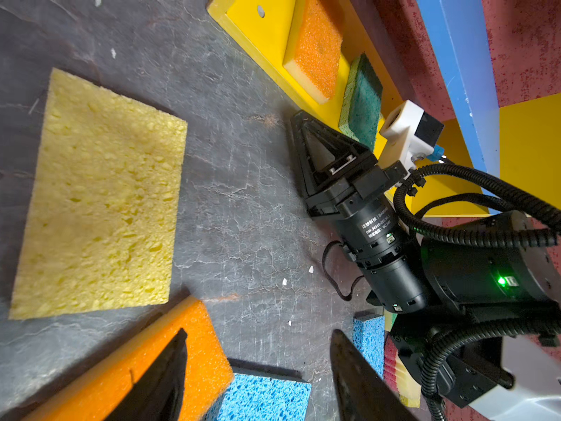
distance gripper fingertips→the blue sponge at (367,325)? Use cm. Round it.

About 32 centimetres.

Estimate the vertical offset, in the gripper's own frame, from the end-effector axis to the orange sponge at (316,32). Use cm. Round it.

The gripper should go 13 centimetres up.

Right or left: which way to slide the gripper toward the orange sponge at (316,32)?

I'd say right.

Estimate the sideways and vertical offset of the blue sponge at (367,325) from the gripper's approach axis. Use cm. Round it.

Move the gripper 16 centimetres right and 21 centimetres down.

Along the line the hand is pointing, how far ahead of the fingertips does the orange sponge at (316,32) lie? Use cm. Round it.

The orange sponge at (316,32): 24 centimetres.

